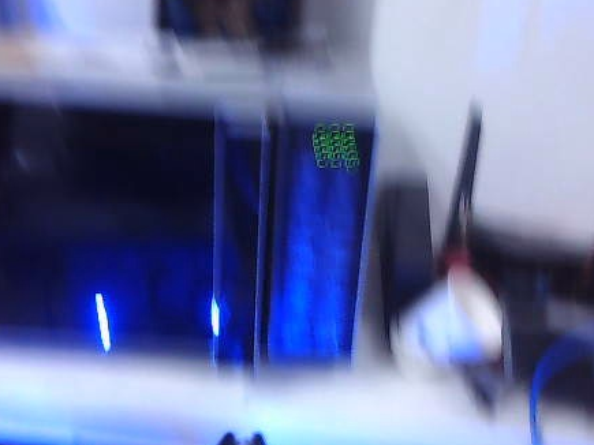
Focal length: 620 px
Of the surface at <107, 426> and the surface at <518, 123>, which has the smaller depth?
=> the surface at <107, 426>
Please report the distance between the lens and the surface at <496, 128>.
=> 879 mm
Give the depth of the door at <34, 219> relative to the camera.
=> 528 mm
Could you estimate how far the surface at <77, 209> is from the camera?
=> 520 mm
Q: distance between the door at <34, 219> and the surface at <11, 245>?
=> 36 mm
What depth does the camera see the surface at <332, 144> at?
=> 470 mm
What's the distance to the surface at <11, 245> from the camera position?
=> 541 mm
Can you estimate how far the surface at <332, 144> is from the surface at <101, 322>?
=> 269 mm
